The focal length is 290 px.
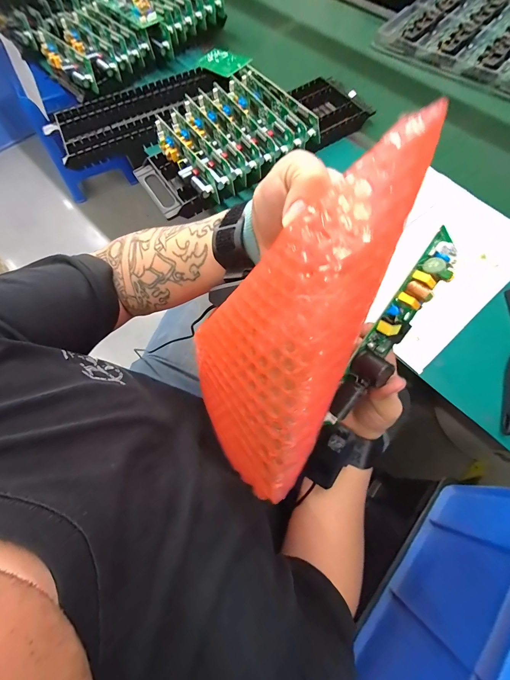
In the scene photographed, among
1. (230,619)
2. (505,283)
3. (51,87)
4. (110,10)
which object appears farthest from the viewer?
(51,87)

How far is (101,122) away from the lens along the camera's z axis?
59.3cm

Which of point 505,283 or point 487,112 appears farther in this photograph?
point 487,112

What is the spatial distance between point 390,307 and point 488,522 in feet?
1.13

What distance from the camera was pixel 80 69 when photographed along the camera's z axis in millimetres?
586

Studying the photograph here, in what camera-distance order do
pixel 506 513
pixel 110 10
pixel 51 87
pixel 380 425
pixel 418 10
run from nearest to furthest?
pixel 380 425 → pixel 506 513 → pixel 110 10 → pixel 418 10 → pixel 51 87

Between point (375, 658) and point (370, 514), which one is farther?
point (370, 514)

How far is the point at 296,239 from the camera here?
0.15 metres

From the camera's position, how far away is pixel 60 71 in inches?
24.31

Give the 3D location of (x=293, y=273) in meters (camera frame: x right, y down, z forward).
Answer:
(0.020, -0.034, 0.147)

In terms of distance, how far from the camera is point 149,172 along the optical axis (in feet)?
1.76

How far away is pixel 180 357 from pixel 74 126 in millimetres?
522

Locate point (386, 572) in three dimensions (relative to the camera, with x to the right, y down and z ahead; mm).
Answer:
(203, 358, 443)

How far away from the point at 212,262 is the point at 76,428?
0.573 feet

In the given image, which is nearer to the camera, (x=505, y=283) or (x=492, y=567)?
(x=492, y=567)

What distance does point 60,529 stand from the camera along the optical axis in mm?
141

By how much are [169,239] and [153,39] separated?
65.2cm

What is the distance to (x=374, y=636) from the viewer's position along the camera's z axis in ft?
1.32

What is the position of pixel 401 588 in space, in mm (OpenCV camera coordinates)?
(215, 363, 421)

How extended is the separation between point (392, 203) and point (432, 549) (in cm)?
51.1

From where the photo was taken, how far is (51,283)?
263mm

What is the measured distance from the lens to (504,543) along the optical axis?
32.3cm

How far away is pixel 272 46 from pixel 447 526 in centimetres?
114.7
